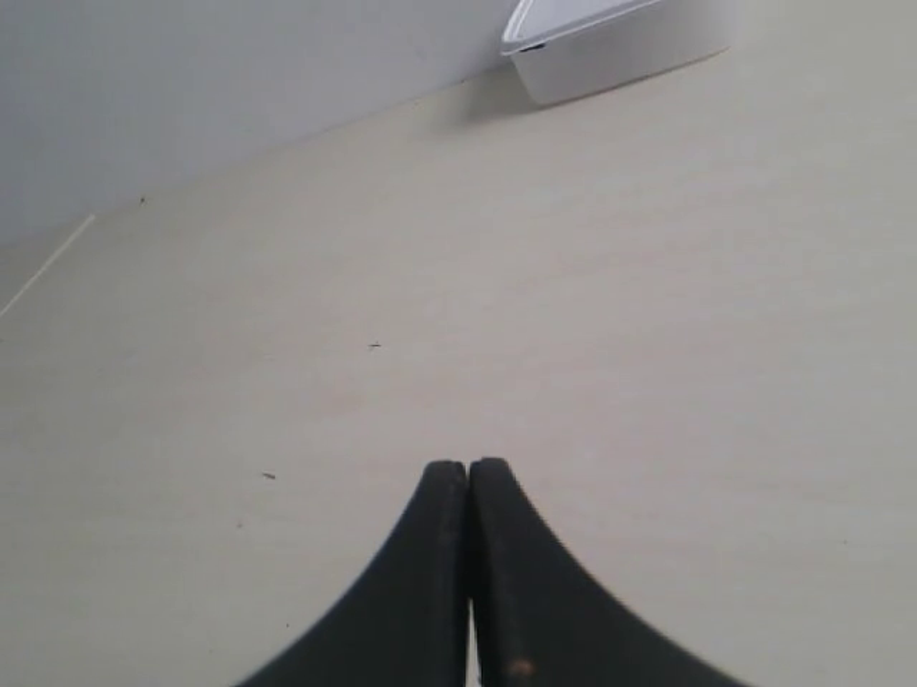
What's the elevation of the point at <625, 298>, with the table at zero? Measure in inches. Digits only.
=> 0.0
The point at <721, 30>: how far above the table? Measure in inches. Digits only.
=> 0.7
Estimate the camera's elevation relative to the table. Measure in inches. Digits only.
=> 10.3
